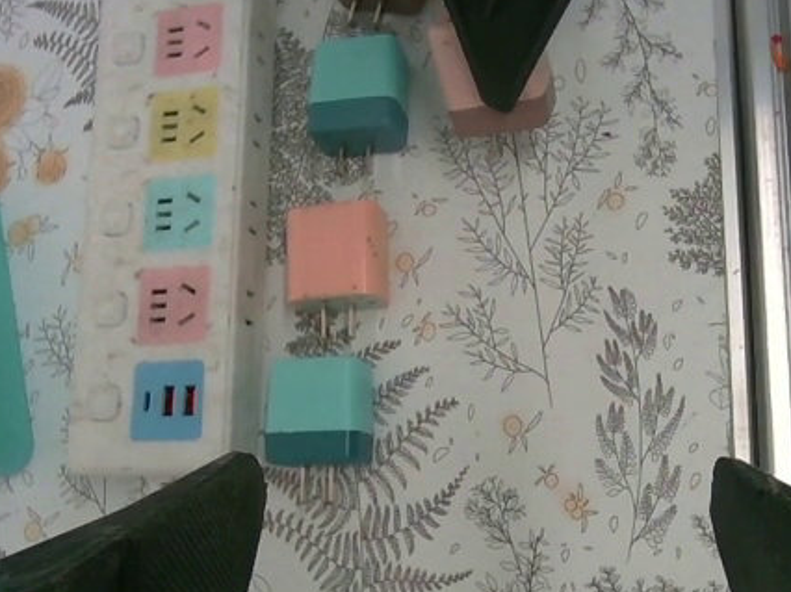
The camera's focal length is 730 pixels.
If the teal charger located at (357, 93) were nudged slightly rightward in the image, would it get farther sideways from the power strip? yes
If I'm facing the camera, should I look to my right or left of the power strip to find the teal charger located at (357, 93)? left
Which side of the photo, bottom or top, should a crop start from so that the teal charger located at (357, 93) disappears before the power strip? top
